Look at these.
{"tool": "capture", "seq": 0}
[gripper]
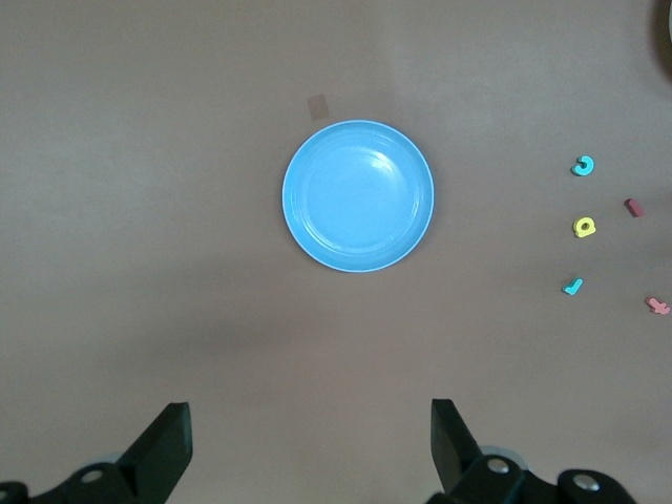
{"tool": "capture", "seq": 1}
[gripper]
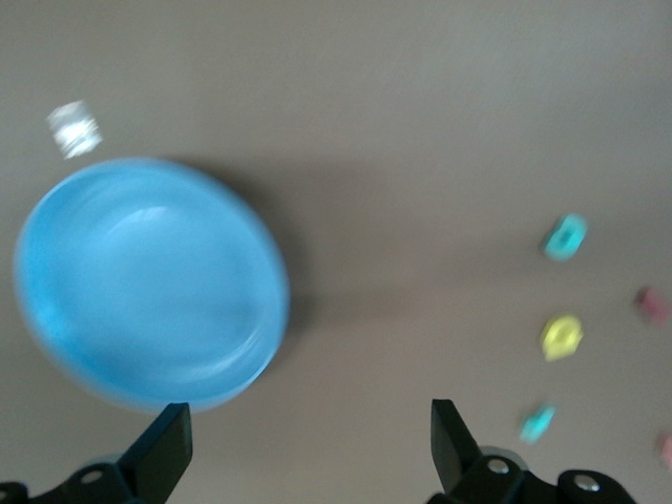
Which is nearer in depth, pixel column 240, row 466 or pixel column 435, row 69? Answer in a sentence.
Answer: Of pixel column 240, row 466 and pixel column 435, row 69, the one in front from the camera's view is pixel column 435, row 69.
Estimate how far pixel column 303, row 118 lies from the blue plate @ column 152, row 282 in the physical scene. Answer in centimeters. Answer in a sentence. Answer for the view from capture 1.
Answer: As the crow flies, the blue plate @ column 152, row 282 to pixel column 303, row 118 is 16.9cm.
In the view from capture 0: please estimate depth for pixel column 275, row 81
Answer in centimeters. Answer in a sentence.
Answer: The estimated depth of pixel column 275, row 81 from the camera is 52.5cm.
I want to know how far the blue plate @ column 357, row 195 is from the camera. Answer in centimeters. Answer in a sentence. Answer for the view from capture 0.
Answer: The distance from the camera to the blue plate @ column 357, row 195 is 54.6cm.
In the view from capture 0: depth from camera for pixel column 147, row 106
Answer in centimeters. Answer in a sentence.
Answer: The camera is separated from pixel column 147, row 106 by 53.3cm.
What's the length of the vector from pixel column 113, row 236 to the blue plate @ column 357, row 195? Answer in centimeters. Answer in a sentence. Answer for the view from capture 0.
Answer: The distance of pixel column 113, row 236 from the blue plate @ column 357, row 195 is about 34.6cm.
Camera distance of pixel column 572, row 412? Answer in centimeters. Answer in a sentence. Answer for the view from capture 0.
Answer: The depth of pixel column 572, row 412 is 61.0cm.
